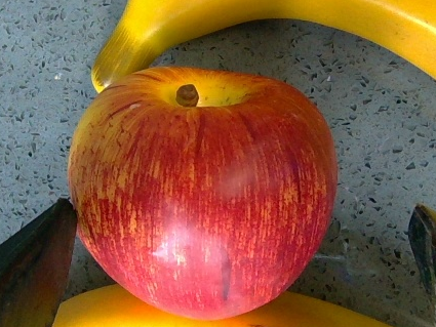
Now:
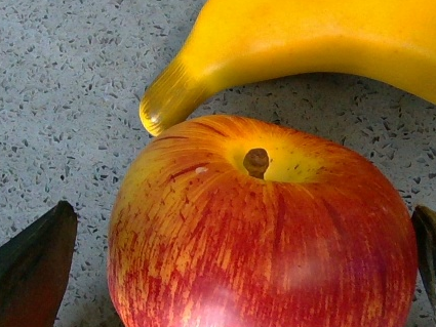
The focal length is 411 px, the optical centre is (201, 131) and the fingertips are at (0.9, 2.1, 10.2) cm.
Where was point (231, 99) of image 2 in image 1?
[178, 58]
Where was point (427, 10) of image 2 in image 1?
out of view
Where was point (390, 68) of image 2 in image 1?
[314, 7]
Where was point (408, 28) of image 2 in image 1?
out of view
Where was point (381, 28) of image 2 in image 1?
out of view
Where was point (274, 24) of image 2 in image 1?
out of view
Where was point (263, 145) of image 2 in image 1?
[195, 83]
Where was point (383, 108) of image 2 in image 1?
[317, 46]
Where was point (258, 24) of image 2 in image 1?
out of view
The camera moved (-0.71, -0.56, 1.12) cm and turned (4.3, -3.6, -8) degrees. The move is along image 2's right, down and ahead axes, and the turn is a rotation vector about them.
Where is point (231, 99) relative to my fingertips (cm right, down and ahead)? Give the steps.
Match in image 1: (178, 58)
Lens distortion: small
With the camera's turn undone = (178, 58) rotated by (-4.3, 3.6, 8) degrees = (212, 89)
Disparity in x = 212 - 231 = -19 px
Pixels from centre = 212 - 201 = 11 px
Depth = (focal length * move right - pixels from centre * move ahead) / disparity = (411 * (-0.71) - 11 * 1.12) / (-19) = (-291.81 - 12.32) / (-19) = -304.13 / (-19) = 16.0 cm
Right of the camera = (x - centre x) * depth / focal length = (231 - 201) * 16.0 / 411 = 1.2 cm
Down from the camera = (y - centre y) * depth / focal length = (99 - 131) * 16.0 / 411 = -1.2 cm
From the fingertips = (right, down, depth) - fingertips = (1.2, -1.2, 16.0) - (0.9, 2.1, 10.2) = (0.3, -3.3, 5.8) cm
Would closing now pinch that exact spot? no
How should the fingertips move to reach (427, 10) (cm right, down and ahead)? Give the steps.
Match in image 1: out of view, so can't triangulate
Estimated depth ~ 11.6 cm
Right of the camera = (x - centre x) * depth / focal length = (427 - 201) * 11.6 / 411 = 6.4 cm
Down from the camera = (y - centre y) * depth / focal length = (10 - 131) * 11.6 / 411 = -3.4 cm
From the fingertips = (right, down, depth) - fingertips = (6.4, -3.4, 11.6) - (0.9, 2.1, 10.2) = (5.5, -5.5, 1.4) cm
Would closing now pinch that exact spot? no
